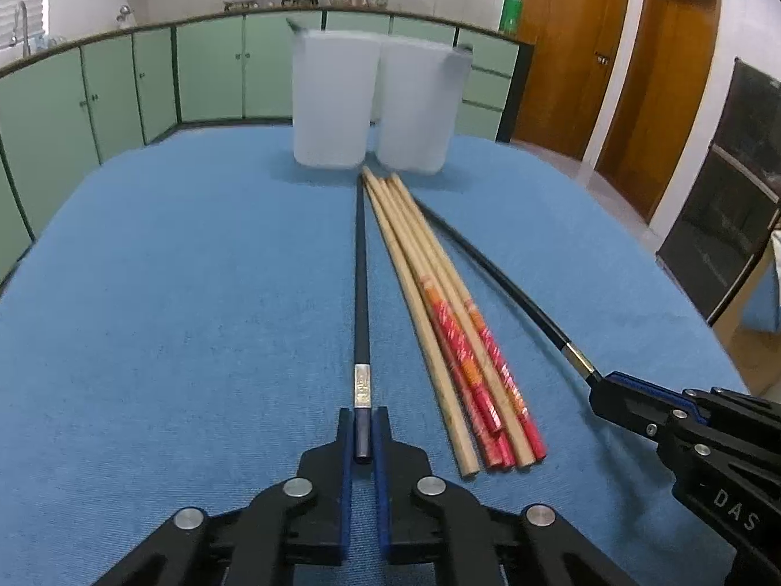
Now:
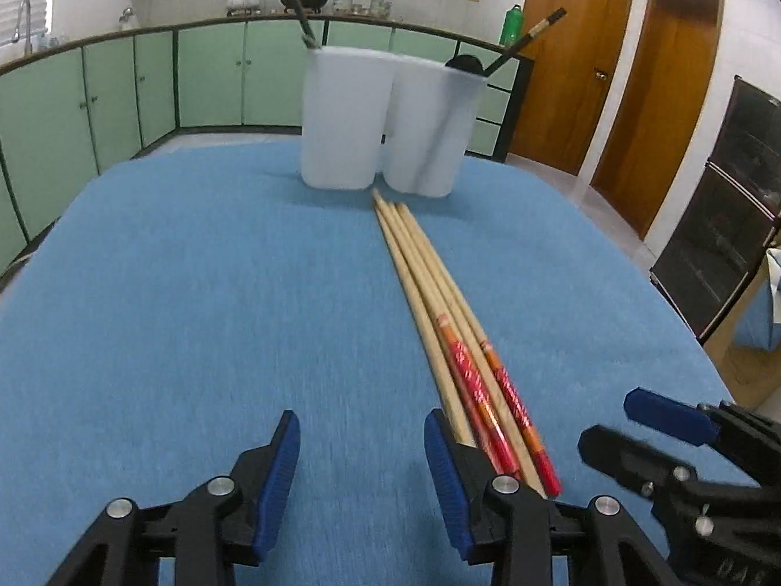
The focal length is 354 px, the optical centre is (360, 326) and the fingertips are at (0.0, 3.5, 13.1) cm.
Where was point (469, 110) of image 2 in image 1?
[455, 88]
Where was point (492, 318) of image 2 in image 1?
[480, 281]
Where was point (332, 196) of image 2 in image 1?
[324, 174]
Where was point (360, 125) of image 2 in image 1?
[348, 106]
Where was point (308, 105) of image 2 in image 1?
[296, 88]
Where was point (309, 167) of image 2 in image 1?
[301, 147]
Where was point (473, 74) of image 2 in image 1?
[457, 51]
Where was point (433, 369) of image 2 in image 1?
[418, 331]
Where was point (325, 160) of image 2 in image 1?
[316, 140]
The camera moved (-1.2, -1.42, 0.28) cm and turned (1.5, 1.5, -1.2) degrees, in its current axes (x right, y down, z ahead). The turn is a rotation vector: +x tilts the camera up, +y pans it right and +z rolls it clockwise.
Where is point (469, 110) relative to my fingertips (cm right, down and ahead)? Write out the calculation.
Match in image 1: (455, 88)
Lens distortion: too large to triangulate
Estimated depth ≈ 23.8 cm
Right of the camera ≈ 8.8 cm
Down from the camera ≈ -17.5 cm
Offset = (right, down, depth) − fingertips = (8.8, -17.5, 23.8) − (0.0, 3.5, 13.1) = (8.8, -21.0, 10.7) cm
Is that point where the fingertips would close? no
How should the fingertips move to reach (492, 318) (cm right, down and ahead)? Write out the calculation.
Match in image 1: (480, 281)
Lens distortion: small
Corrected for the turn = (480, 281) rotated by (-1.5, -1.5, 1.2) degrees = (470, 293)
Disparity in y = 293 − 318 = -25 px
Pixels from centre = 293 − 326 = -33 px
Depth = (focal length × move down − pixels from centre × move ahead) / disparity = (354 × (-1.42) − (-33) × 0.28) / (-25) = (-502.68 − (-9.24)) / (-25) = -493.44 / (-25) = 19.7 cm
Right of the camera ≈ 7.8 cm
Down from the camera ≈ -0.5 cm
Offset = (right, down, depth) − fingertips = (7.8, -0.5, 19.7) − (0.0, 3.5, 13.1) = (7.8, -4.0, 6.6) cm
Is that point where the fingertips would close? no
